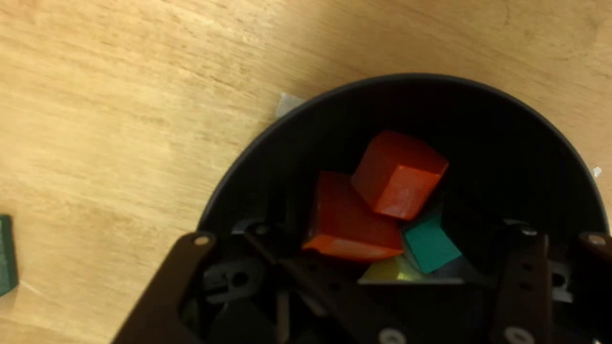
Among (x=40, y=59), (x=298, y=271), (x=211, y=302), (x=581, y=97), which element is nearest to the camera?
(x=298, y=271)

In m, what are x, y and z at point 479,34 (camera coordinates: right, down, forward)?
(0.092, -0.075, 0.188)

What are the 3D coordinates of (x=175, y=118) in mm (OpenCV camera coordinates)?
(-68, -28, 181)

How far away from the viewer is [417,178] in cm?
14.6

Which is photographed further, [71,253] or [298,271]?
[71,253]

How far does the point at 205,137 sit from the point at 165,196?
0.038 meters

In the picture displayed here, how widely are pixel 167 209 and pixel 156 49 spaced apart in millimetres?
82

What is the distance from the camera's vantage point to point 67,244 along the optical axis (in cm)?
18.6

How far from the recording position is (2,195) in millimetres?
179

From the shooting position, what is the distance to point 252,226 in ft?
0.389

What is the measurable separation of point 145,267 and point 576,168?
210 mm

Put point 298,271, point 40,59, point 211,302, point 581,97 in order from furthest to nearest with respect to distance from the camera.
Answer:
point 581,97
point 40,59
point 211,302
point 298,271

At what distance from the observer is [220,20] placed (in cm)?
17.5

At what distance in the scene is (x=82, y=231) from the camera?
7.31 inches

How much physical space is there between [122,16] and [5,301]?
0.162 m

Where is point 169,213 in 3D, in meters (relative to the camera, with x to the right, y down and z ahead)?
(-0.074, 0.021, 0.188)

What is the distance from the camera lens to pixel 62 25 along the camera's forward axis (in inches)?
6.65

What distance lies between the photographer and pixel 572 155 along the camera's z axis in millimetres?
140

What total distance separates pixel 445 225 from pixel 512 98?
0.062 meters

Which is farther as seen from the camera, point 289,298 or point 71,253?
point 71,253

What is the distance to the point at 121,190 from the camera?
0.604 feet

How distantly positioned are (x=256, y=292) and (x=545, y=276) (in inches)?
3.30

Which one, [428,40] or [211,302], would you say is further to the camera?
[428,40]
